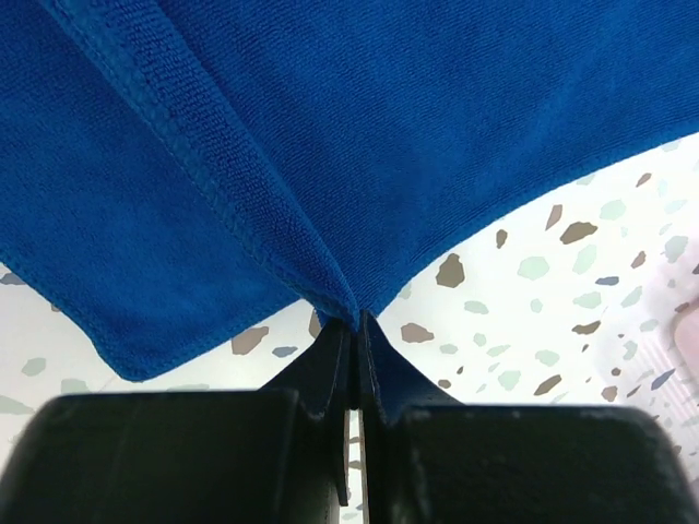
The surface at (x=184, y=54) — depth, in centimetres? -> 11.4 centimetres
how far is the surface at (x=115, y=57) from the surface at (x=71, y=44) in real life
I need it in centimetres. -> 2.3 centimetres
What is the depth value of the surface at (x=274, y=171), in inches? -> 5.2 inches
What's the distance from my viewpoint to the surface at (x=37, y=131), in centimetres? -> 12.9 centimetres
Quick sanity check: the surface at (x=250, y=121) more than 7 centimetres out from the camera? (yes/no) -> yes
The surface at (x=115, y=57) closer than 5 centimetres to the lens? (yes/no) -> no
